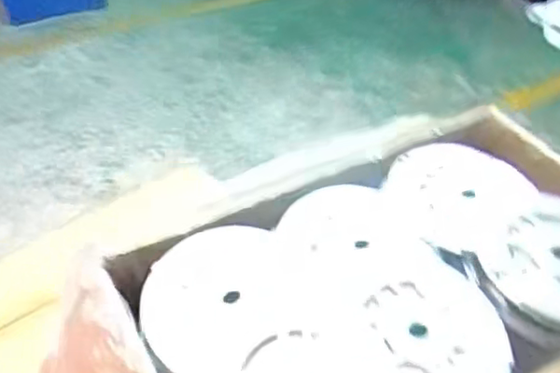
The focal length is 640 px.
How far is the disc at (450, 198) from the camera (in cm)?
59.7
